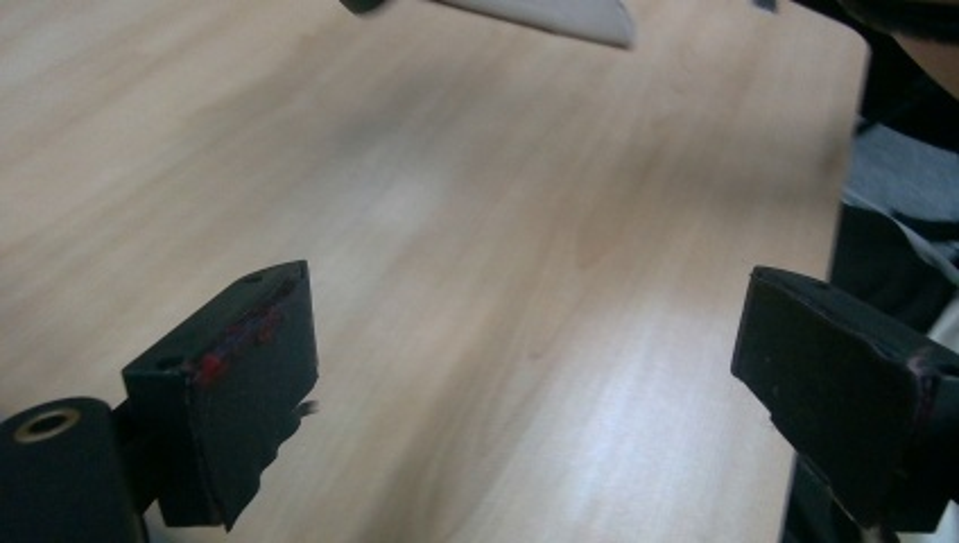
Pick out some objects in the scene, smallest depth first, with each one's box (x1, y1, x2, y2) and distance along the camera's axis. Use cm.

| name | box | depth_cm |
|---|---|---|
| black plastic part | [0, 398, 147, 543] | 5.7 |
| black plastic part | [122, 262, 317, 529] | 7.3 |
| black plastic part | [733, 267, 959, 532] | 7.3 |

